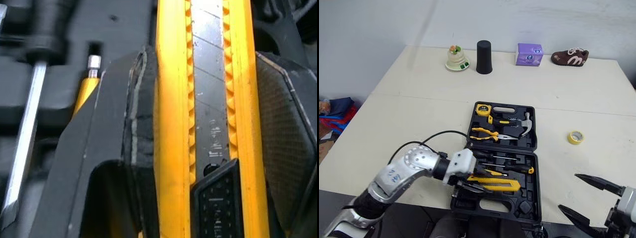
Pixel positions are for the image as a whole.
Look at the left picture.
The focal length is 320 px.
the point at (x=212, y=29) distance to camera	9 cm
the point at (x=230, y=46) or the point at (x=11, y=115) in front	The point at (x=230, y=46)
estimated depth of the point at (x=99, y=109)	6 cm
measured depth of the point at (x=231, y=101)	8 cm
